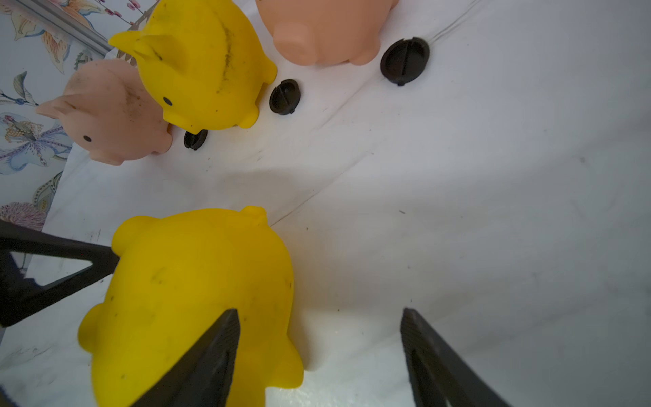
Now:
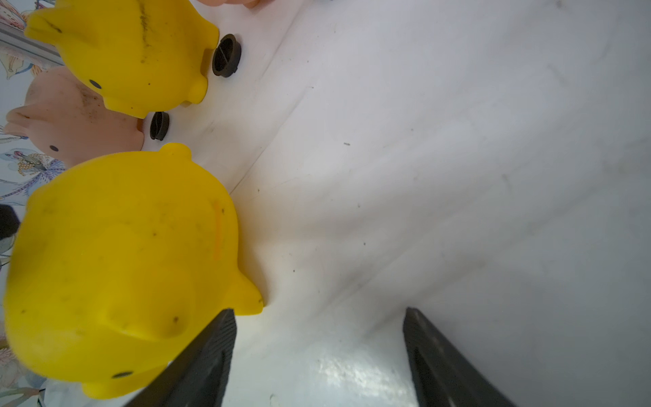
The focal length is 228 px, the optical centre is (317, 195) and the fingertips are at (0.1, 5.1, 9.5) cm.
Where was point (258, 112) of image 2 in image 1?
[314, 157]
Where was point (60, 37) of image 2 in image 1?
[156, 62]
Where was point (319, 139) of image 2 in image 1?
[374, 200]
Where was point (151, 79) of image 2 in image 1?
[219, 107]
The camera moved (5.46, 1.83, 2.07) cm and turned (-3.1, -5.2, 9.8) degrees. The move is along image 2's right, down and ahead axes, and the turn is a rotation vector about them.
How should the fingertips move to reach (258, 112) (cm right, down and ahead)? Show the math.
Match in image 1: (314, 157)
Lens distortion: small
Without the rotation = (314, 157) rotated by (3.1, 5.2, -9.8) degrees = (327, 143)
Disparity in x = 327 - 258 = 69 px
Pixels from centre = 327 - 317 = 10 px
Depth = (focal length * move right - pixels from centre * move ahead) / disparity = (228 * 5.46 - 10 * 2.07) / 69 = (1244.88 - 20.7) / 69 = 1224.18 / 69 = 17.7 cm
Right of the camera ≈ -4.6 cm
Down from the camera ≈ -6.0 cm
From the fingertips = (right, down, depth) - fingertips = (-4.6, -6.0, 17.7) - (0.1, 5.1, 9.5) = (-4.7, -11.1, 8.2) cm
Between the fingers? no
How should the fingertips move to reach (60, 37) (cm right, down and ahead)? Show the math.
Match in image 1: (156, 62)
Lens distortion: small
Without the rotation = (156, 62) rotated by (3.1, 5.2, -9.8) degrees = (161, 81)
Disparity in x = 161 - 60 = 101 px
Pixels from centre = 161 - 317 = -156 px
Depth = (focal length * move right - pixels from centre * move ahead) / disparity = (228 * 5.46 - (-156) * 2.07) / 101 = (1244.88 - (-322.92)) / 101 = 1567.8 / 101 = 15.5 cm
Right of the camera ≈ -17.6 cm
Down from the camera ≈ -10.0 cm
From the fingertips = (right, down, depth) - fingertips = (-17.6, -10.0, 15.5) - (0.1, 5.1, 9.5) = (-17.7, -15.1, 6.0) cm
Between the fingers? no
